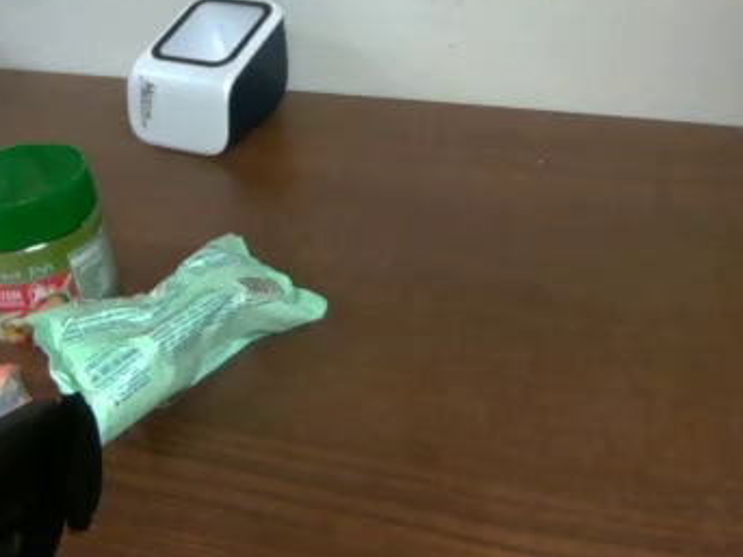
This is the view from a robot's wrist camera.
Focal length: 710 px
Input: If the pale green packet near (131, 347) were in the middle of the frame, which direction, right or left, would the camera turn to put the jar there instead?
Output: Left.
Input: In the camera image, which one lacks the other on its left side: the pale green packet near (131, 347) or the jar?
Output: The jar.
